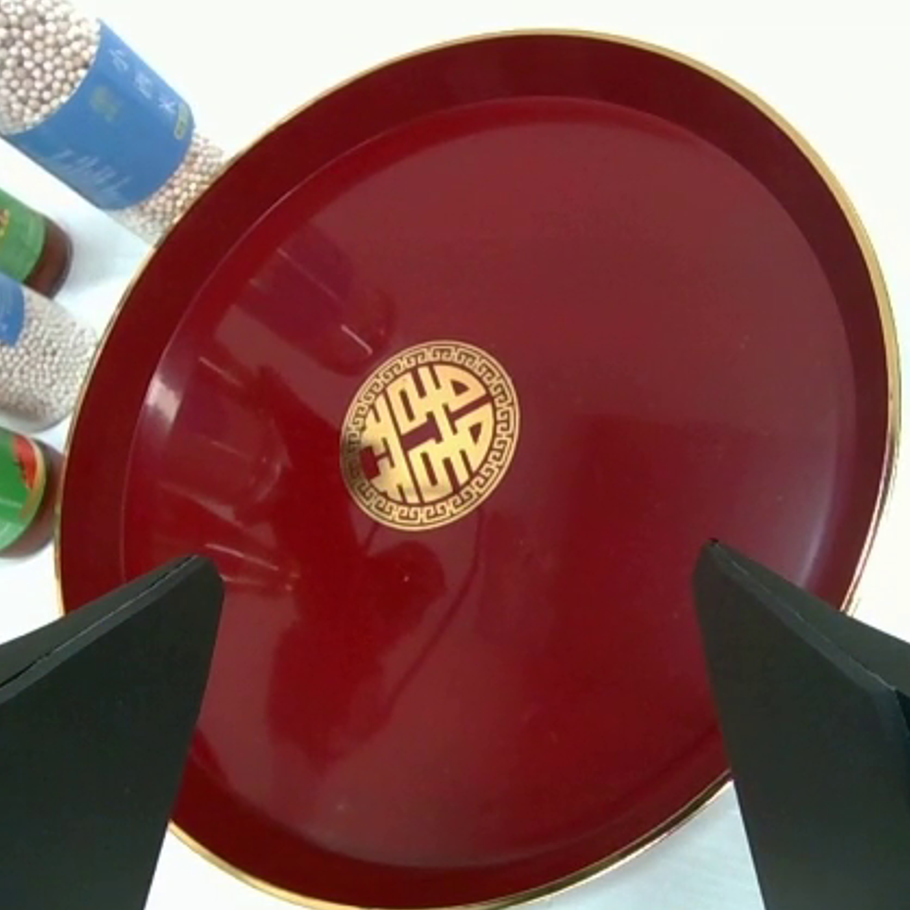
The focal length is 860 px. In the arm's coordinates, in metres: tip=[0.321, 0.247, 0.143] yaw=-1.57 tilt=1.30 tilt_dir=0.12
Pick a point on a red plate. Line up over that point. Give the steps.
Red plate: pixel (525, 323)
Spot straight below the gripper: (632, 668)
Gap right in the image ≈ -0.026 m
Gap up in the image ≈ 0.120 m
Image right, in the arm's axes = (cos(yaw), sin(yaw)) = (cos(-1.57), sin(-1.57)) = (0.001, -1.000)
Image up, in the arm's axes = (-sin(yaw), cos(yaw)) = (1.000, 0.001)
Move = gap right × image right + gap up × image up = -0.026 × (0.001, -1.000) + 0.120 × (1.000, 0.001) = (0.120, 0.026) m
Goal = tip + move = (0.321, 0.247) + (0.120, 0.026) = (0.441, 0.273) m
Length of the move = √(0.120² + 0.026²) = 0.123 m
Already lined up (within 0.02 m)? 0.123 ≥ 0.02, so no
